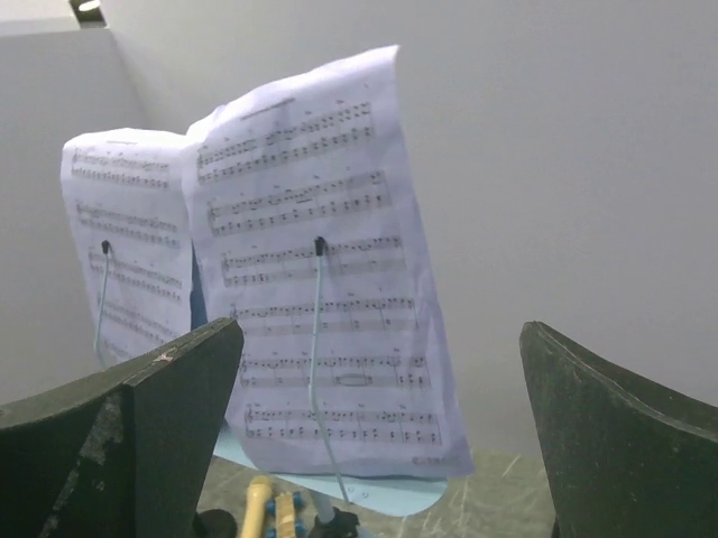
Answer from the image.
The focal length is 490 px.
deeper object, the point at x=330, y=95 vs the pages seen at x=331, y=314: the pages seen at x=331, y=314
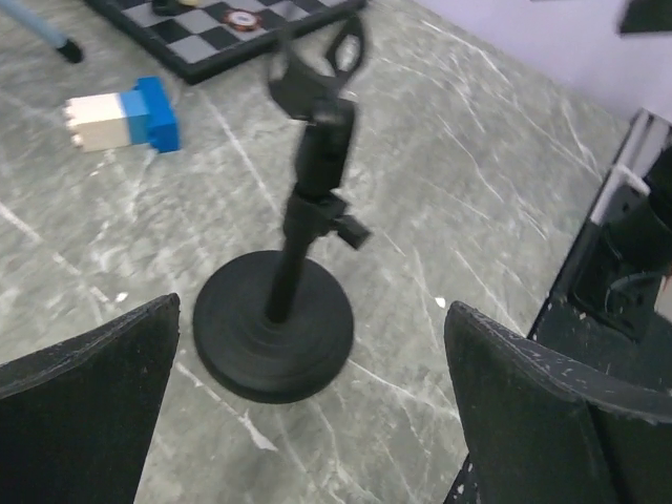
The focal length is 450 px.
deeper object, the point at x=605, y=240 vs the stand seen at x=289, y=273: the point at x=605, y=240
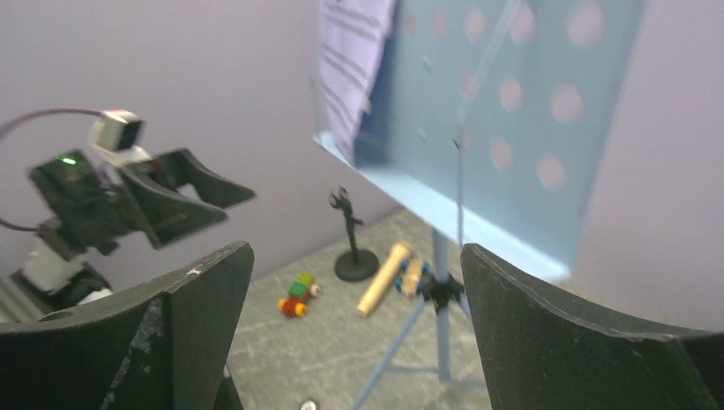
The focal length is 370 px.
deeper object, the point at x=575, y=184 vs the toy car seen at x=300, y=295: the toy car seen at x=300, y=295
